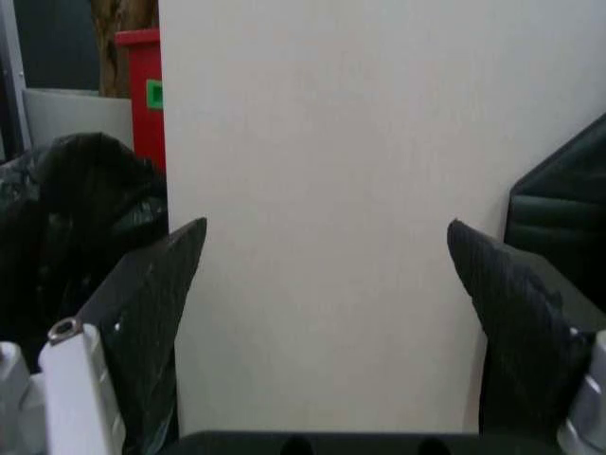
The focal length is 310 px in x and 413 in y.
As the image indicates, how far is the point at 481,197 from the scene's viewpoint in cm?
36.9

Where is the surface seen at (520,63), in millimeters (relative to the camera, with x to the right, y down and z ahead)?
(238, -136, 336)

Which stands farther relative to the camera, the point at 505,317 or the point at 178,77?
the point at 178,77

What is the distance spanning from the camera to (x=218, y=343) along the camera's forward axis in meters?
0.485

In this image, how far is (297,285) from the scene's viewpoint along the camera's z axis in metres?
0.439

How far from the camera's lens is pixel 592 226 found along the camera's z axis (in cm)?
32.7

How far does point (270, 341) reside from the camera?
1.529ft

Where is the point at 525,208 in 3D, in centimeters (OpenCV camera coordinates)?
(24.9, -1.7, 34.3)

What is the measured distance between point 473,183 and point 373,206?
0.119 metres

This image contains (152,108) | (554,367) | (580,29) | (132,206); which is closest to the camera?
(554,367)

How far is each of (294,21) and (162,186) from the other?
289 mm

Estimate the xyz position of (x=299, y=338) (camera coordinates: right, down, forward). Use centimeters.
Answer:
(-0.5, 12.2, 45.5)

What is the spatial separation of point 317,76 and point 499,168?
23.1 centimetres

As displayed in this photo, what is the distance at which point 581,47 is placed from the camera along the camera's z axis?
32.3 centimetres

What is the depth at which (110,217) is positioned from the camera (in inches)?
18.16

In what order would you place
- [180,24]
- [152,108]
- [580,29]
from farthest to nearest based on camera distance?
1. [152,108]
2. [180,24]
3. [580,29]

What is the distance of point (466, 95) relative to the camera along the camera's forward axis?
0.352 metres

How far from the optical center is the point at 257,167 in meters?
0.418

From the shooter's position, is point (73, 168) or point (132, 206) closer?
point (73, 168)

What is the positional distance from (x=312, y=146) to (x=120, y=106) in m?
0.494

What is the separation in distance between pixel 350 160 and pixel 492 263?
0.303m

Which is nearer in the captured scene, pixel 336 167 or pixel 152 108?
pixel 336 167

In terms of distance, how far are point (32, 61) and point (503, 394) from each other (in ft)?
4.053
